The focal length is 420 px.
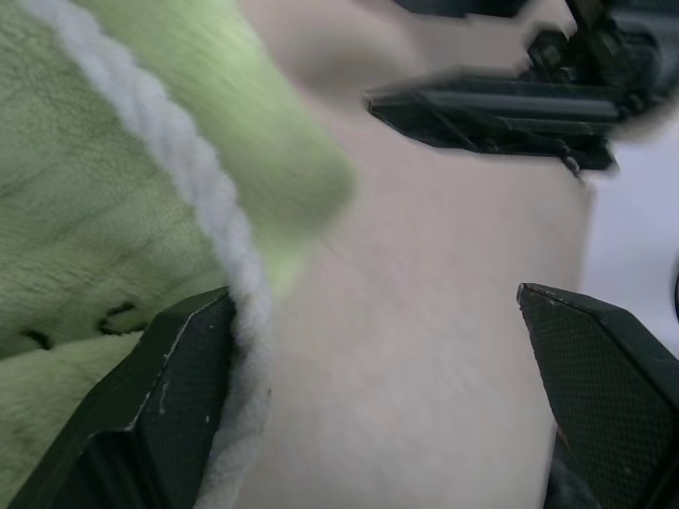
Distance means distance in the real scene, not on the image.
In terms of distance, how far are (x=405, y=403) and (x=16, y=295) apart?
0.138 m

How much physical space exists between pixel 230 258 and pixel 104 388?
0.035 m

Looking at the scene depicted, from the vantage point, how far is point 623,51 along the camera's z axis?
12.5 centimetres

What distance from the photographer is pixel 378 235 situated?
0.171 m

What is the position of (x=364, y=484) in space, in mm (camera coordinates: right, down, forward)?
(9, 85, 154)

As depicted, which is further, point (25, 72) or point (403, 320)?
point (403, 320)

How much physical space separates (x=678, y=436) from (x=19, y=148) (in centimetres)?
11.5

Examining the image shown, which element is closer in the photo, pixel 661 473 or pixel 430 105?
pixel 661 473

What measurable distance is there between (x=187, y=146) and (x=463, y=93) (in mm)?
76

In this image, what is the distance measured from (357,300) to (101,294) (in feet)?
0.312

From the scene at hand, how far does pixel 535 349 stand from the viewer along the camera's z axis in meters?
0.096

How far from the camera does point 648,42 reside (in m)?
0.125

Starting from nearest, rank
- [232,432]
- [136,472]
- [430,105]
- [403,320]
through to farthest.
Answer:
1. [136,472]
2. [232,432]
3. [430,105]
4. [403,320]

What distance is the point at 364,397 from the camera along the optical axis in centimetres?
15.9

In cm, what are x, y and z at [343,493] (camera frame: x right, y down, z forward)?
(0.1, 8.6, 14.9)

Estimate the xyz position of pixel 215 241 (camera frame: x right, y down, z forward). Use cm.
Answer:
(-2.6, -0.3, 8.9)

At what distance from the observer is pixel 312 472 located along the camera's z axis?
0.467ft

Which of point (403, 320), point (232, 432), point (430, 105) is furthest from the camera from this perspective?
point (403, 320)

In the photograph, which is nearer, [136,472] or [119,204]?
[136,472]

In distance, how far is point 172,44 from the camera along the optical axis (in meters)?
0.091

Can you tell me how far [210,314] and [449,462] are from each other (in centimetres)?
14.9

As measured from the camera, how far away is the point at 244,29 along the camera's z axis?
0.108m

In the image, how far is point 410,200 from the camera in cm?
18.3
